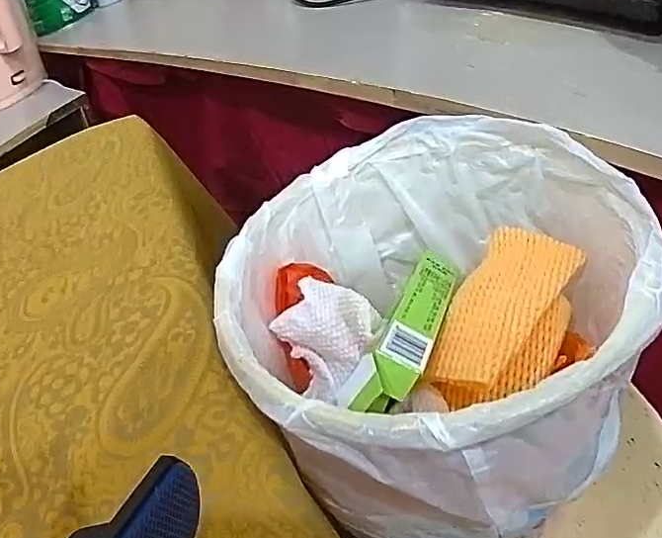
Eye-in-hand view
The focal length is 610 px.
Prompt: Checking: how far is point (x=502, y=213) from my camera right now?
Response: 43.4cm

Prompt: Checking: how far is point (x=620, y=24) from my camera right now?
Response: 52.8cm

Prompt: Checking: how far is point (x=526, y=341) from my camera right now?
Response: 32.8cm

